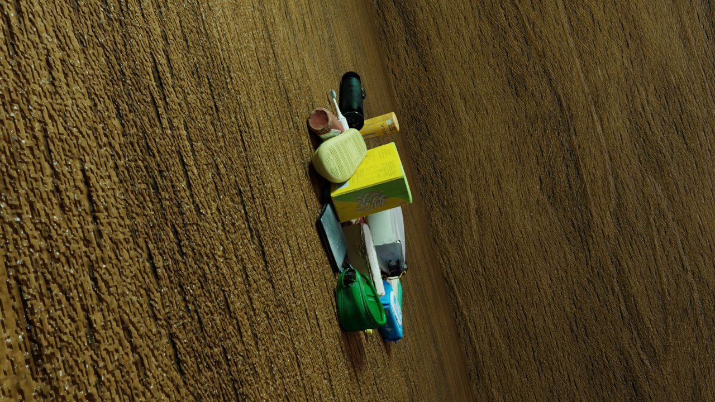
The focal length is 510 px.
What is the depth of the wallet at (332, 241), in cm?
102.7
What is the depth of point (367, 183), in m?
1.089
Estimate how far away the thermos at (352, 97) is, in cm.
150.0
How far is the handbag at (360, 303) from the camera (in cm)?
100.8
